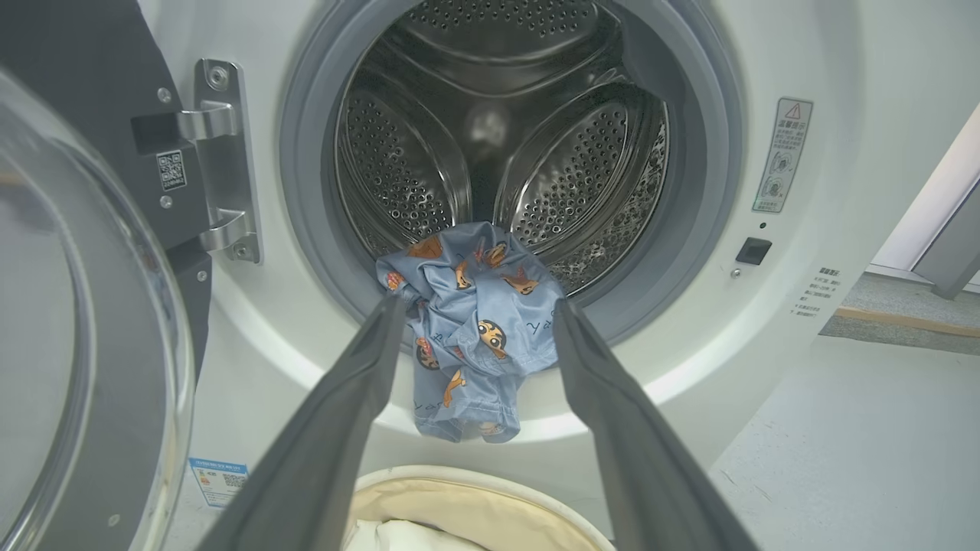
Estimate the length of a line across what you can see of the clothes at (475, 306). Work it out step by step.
Actual span ≈ 21.3 cm
Edge pixels: (454, 227), (511, 439)
Span in pixels = √((511 - 454)² + (439 - 227)²) = 220 px
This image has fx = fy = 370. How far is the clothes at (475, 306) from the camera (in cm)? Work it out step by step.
Distance from the camera = focal length × actual span / span in pixels = 370 × 21.3 / 220 = 35.8 cm
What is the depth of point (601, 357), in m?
0.077
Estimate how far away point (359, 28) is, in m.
0.220
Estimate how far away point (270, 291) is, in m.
0.320
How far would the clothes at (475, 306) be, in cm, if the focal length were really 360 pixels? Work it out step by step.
Distance from the camera = focal length × actual span / span in pixels = 360 × 21.3 / 220 = 34.9 cm
